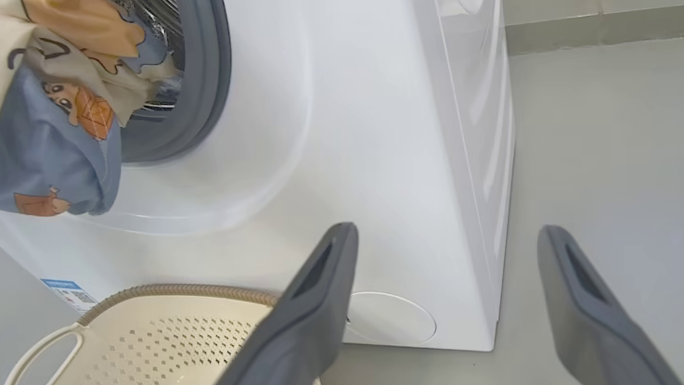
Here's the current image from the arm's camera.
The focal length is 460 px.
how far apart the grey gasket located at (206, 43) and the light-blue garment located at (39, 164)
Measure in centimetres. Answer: It's about 12.3 centimetres.
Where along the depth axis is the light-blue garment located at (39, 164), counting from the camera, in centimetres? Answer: That's 30.0 centimetres.
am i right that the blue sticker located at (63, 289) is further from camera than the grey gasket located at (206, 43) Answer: yes
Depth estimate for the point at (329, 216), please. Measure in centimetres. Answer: 38.5 centimetres.
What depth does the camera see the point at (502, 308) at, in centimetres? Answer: 51.8 centimetres.
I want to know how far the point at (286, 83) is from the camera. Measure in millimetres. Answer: The camera is 324 millimetres from the point at (286, 83).
